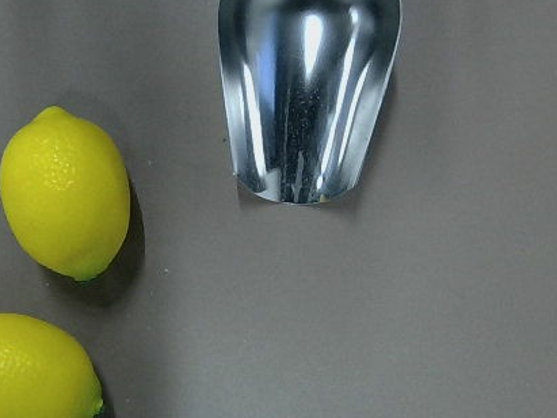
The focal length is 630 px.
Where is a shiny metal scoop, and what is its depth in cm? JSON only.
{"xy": [311, 15], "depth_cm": 33.6}
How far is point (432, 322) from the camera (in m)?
0.371
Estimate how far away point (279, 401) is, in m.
0.373
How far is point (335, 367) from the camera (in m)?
0.372
